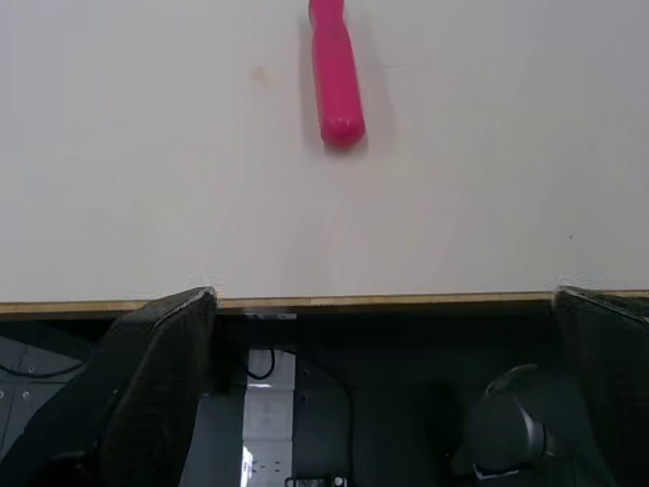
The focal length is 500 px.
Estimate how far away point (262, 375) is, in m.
0.871
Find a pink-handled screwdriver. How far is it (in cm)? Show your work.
Pixel: (341, 122)
Edge pixels: (313, 54), (351, 48)
Apparent size = sqrt((351 - 313)**2 + (54 - 48)**2) = 38 px
True size ~ 1.8 cm
Distance from the camera = focal length * true size / apparent size = 500 * 1.8 / 38 = 23.7 cm
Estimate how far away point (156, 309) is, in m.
0.087
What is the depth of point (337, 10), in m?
0.238
